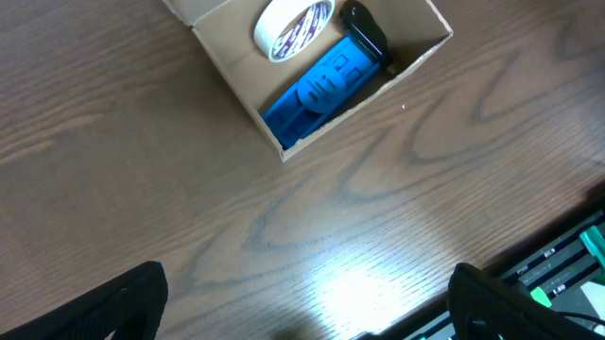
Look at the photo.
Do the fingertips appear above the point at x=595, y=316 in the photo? yes
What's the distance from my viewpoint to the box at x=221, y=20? approx. 27.9 cm
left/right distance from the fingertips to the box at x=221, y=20 7.6 cm to the left
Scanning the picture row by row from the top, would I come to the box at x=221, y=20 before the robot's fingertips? yes
